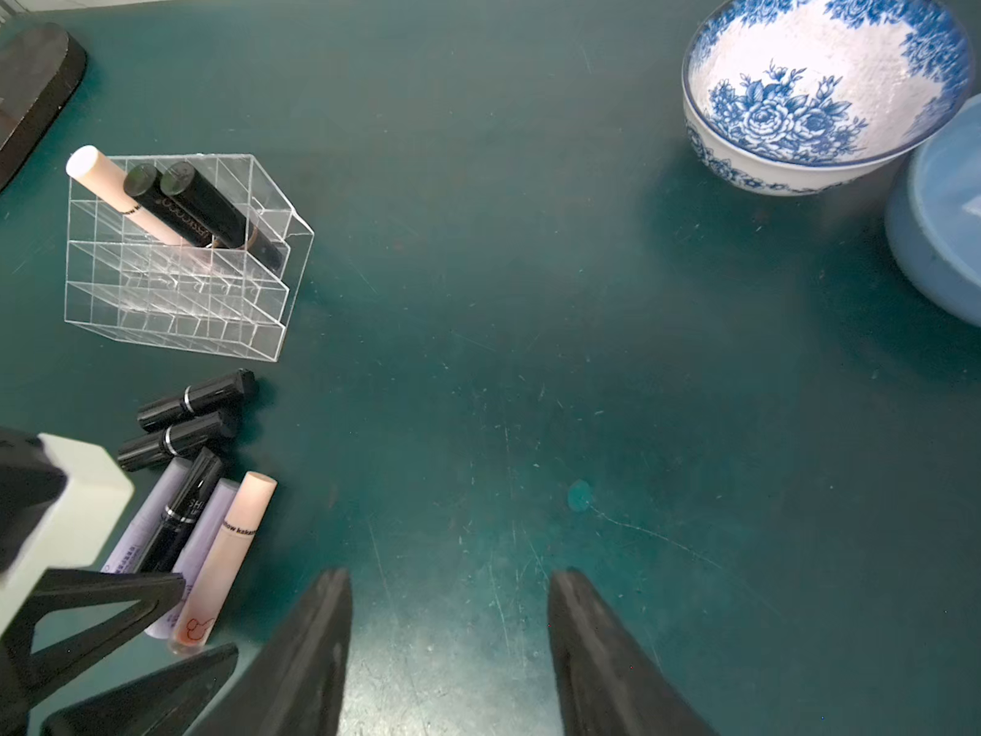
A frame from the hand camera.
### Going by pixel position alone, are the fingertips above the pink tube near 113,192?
nope

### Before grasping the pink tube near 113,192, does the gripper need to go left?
yep

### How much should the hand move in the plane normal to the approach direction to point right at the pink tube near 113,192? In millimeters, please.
182 left, 63 up

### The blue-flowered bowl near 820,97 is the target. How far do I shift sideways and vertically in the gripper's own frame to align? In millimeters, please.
216 right, 108 up

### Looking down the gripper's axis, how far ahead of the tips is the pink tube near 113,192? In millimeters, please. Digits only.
178

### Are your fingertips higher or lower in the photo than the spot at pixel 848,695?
higher

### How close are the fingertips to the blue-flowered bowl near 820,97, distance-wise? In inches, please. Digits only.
12.7

